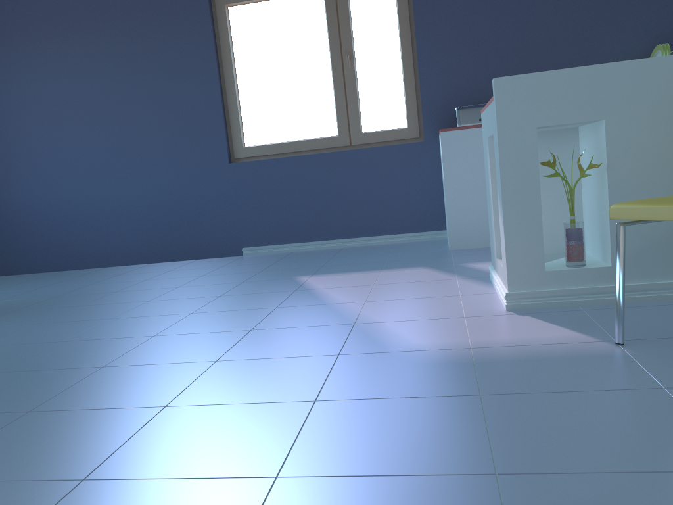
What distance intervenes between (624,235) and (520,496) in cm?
88

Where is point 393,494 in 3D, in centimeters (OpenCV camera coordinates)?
(9, 40, 96)

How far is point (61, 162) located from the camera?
465 centimetres

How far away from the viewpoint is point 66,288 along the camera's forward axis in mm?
3737

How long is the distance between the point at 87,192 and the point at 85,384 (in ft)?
10.8

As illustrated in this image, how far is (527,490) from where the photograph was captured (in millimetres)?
932

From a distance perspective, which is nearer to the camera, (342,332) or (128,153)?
(342,332)

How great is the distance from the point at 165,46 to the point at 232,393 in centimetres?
359

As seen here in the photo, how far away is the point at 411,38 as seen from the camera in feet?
13.5

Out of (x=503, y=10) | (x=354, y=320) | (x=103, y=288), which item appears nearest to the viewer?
(x=354, y=320)

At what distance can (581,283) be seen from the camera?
2011 mm

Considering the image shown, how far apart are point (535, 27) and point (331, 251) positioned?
2.07m

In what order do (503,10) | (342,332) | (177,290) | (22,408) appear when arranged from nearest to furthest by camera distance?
(22,408)
(342,332)
(177,290)
(503,10)

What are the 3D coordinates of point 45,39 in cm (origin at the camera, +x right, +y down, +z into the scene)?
(-226, -165, 453)

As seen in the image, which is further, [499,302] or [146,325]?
[146,325]

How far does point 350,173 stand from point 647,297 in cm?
261

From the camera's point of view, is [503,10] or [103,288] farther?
[503,10]

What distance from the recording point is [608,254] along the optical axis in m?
2.01

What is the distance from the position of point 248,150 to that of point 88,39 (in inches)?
59.4

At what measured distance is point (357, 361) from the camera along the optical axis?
5.48 feet

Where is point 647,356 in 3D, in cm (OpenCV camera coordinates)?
(78, 26, 146)

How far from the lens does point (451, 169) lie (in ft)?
11.7

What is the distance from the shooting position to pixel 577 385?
4.36ft
